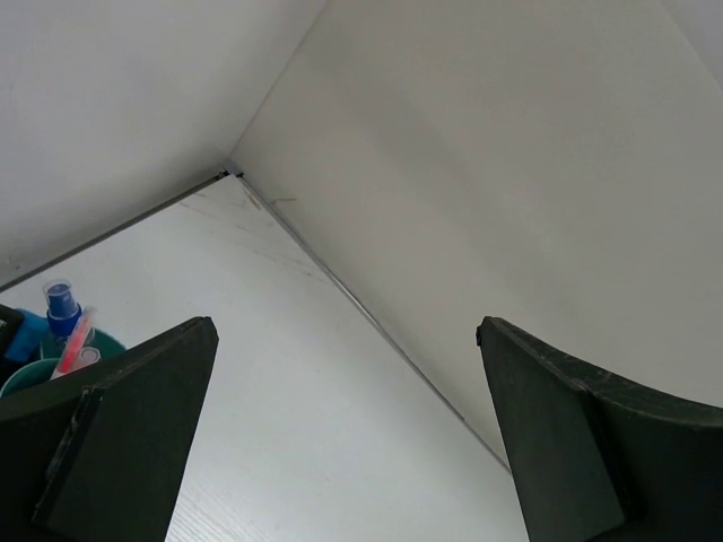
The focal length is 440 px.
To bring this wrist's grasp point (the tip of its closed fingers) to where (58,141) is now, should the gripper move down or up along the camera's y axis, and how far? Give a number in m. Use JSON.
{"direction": "up", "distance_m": 0.129}

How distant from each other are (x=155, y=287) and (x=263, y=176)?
11.46 inches

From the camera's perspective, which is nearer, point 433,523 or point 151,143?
point 151,143

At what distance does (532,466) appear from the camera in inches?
4.16

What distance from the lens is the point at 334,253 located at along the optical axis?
29.90 inches

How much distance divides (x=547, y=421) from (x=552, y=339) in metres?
0.642

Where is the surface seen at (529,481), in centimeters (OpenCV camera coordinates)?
(4.0, 5.0, 10.8)

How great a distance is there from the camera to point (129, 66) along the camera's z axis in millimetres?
359

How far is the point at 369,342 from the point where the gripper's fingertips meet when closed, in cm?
59.9

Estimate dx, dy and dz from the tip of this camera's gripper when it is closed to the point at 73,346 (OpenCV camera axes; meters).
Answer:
(-0.197, 0.032, 0.156)

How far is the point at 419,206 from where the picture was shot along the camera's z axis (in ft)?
2.164

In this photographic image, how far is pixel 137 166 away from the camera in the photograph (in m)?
0.512

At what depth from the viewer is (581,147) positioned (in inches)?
21.30

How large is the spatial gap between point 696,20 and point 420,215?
374mm

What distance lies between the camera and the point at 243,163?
0.741 metres

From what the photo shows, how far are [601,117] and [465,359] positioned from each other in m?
0.425

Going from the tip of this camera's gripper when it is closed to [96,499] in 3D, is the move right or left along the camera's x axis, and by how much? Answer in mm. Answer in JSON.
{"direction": "left", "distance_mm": 46}

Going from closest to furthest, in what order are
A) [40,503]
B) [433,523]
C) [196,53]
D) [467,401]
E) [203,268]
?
[40,503] < [196,53] < [203,268] < [433,523] < [467,401]

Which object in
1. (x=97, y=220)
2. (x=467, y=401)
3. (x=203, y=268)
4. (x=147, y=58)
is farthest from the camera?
(x=467, y=401)

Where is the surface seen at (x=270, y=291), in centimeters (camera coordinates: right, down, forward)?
(-13.7, 2.1, 64.6)

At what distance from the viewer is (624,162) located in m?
0.530

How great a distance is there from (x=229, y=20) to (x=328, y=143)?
0.854 feet

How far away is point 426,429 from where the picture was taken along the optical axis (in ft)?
2.399

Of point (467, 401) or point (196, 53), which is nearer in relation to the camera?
point (196, 53)

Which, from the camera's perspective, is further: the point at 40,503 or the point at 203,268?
the point at 203,268

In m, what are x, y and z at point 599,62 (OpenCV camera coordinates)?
(0.264, -0.241, 0.491)

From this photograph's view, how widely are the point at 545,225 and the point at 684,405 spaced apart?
572 millimetres
